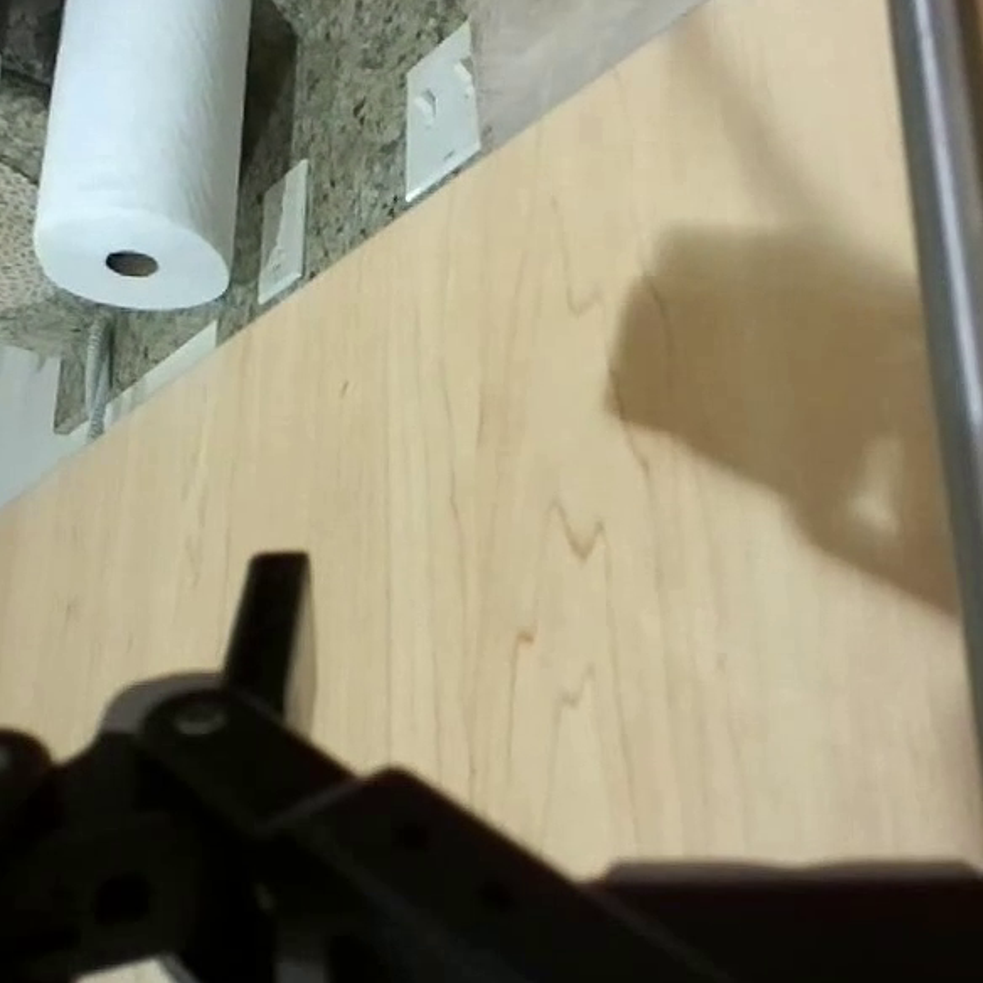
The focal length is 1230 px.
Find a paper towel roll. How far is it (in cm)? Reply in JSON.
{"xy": [137, 189], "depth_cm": 92.8}
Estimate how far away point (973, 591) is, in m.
0.138
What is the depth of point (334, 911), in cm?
8.9
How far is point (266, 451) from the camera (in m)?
0.355
